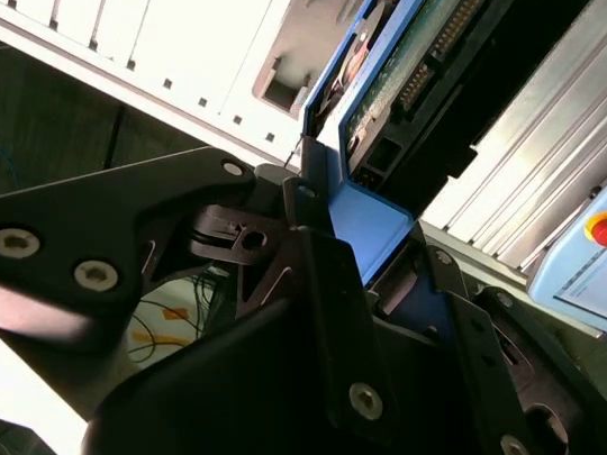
distance from camera to the surface at x=487, y=17 (centimetres) ... 10.7
distance from the surface at x=88, y=138 to the surface at x=358, y=331 (centimetres) ... 150.6
the surface at x=587, y=406 z-depth (centimetres) ... 9.4
the surface at x=88, y=138 camera distance (centimetres) ... 139.1
farther object (the surface at x=358, y=331 | the surface at x=205, y=137) ... surface at x=205, y=137
the surface at x=202, y=106 ↔ the surface at x=487, y=17 distance (centimetres) ... 40.7
